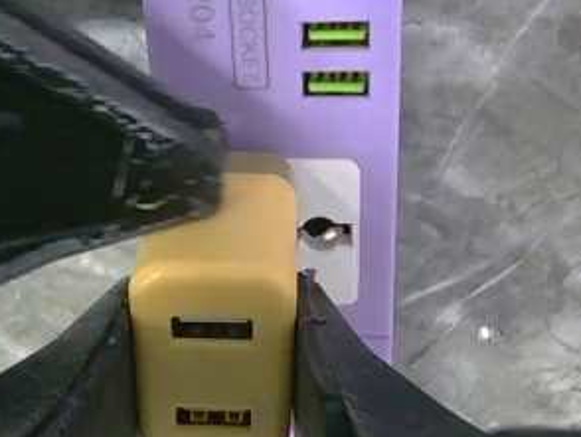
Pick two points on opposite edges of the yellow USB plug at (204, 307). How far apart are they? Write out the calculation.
True span ≈ 2.6 cm
Opposite edges: (131, 307), (295, 307)
Span in pixels = 295 - 131 = 164 px
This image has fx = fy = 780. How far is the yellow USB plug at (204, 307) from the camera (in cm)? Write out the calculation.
Depth = focal length × true span / span in pixels = 780 × 2.6 / 164 = 12.4 cm
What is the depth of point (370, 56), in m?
0.14
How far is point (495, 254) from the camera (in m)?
0.19
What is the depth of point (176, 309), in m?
0.12
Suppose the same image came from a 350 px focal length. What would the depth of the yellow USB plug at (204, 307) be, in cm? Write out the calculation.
Depth = focal length × true span / span in pixels = 350 × 2.6 / 164 = 5.5 cm
